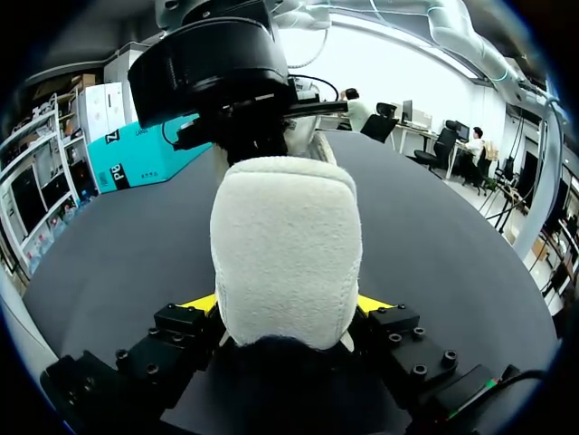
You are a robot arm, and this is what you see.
**Question:** I'd like to know which is nearer the camera: the surface at (370, 225) or the surface at (327, 170).
**Answer:** the surface at (327, 170)

**Question:** the camera and the surface at (405, 326) less than 5in apart? Reply YES or NO.
**Answer:** YES

**Question:** Distance between the surface at (405, 326) and the surface at (299, 326) please
(in inches)
**Answer:** 1.8in

